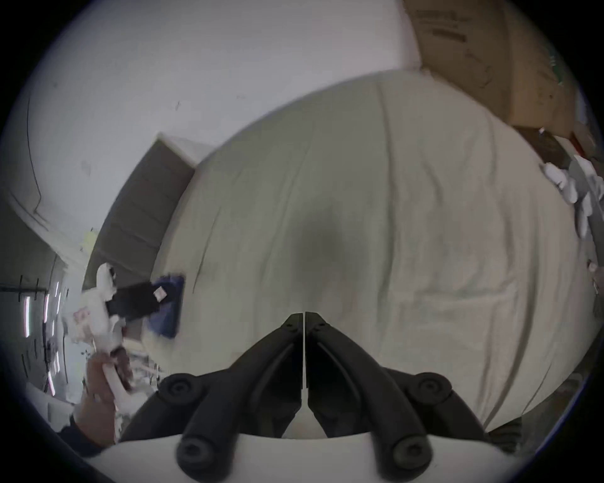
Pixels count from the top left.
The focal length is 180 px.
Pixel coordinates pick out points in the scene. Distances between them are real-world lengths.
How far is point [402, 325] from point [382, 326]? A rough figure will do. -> 3 cm
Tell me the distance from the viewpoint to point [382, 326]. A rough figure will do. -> 21 cm
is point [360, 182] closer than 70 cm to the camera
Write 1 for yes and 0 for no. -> 1
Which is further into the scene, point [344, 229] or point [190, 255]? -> point [190, 255]
